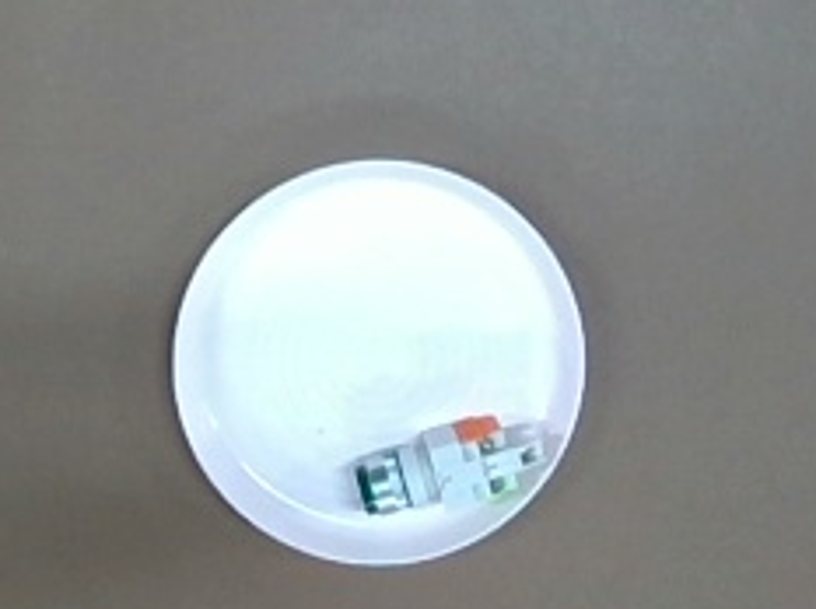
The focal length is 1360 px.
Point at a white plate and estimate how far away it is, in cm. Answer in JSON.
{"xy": [313, 358], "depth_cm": 62.2}
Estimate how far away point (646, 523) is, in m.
0.634
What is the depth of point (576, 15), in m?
0.601
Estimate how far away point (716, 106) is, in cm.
60.5
